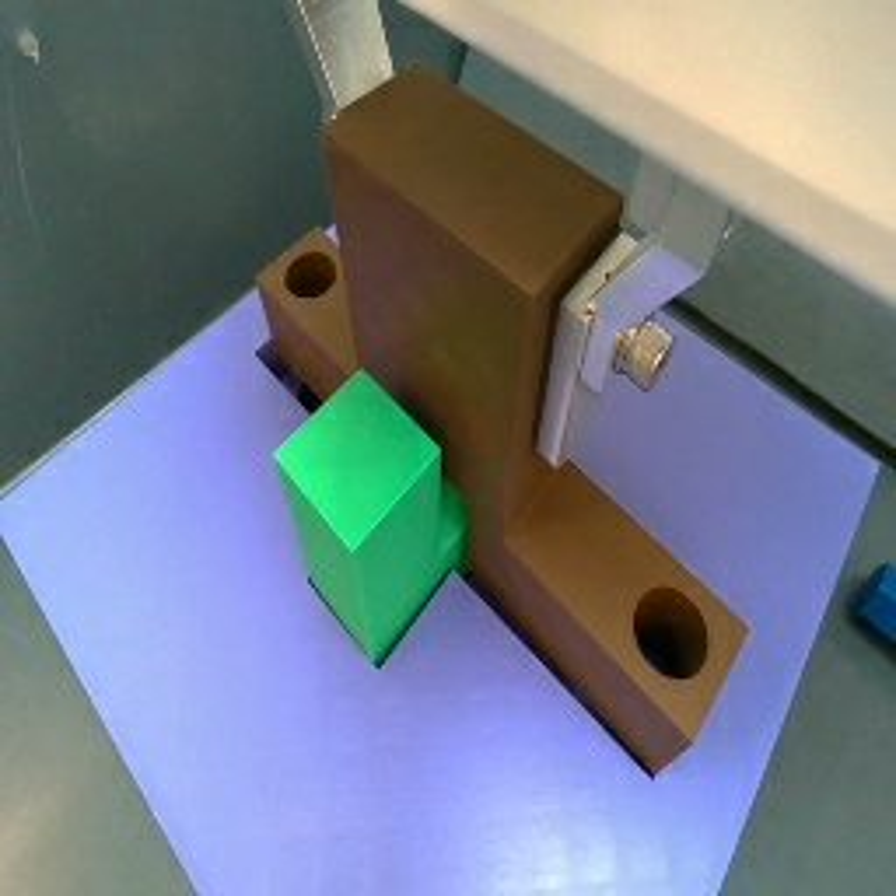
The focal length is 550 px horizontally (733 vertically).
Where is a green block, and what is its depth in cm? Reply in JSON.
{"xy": [365, 509], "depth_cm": 12.9}
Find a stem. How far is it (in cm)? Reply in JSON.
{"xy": [456, 316], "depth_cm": 12.0}
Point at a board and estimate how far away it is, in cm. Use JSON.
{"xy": [211, 687], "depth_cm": 16.2}
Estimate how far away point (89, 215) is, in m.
0.25
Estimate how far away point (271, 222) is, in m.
0.32
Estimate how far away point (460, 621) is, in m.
0.17
